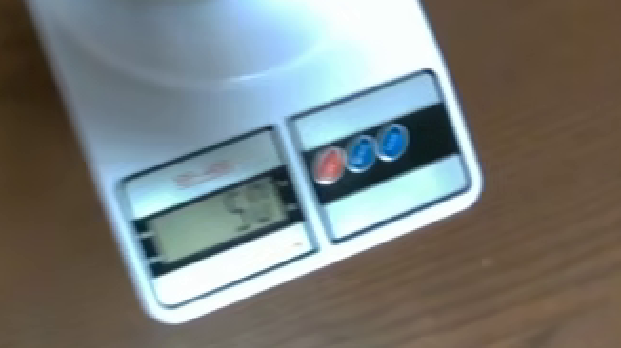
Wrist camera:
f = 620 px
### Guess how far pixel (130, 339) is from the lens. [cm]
24.8 centimetres

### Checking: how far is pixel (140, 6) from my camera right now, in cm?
21.4 centimetres

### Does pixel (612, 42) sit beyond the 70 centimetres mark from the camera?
nope

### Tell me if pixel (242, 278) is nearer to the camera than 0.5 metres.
yep

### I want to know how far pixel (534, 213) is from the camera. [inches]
11.7 inches

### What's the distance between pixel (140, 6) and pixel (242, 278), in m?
0.111 metres

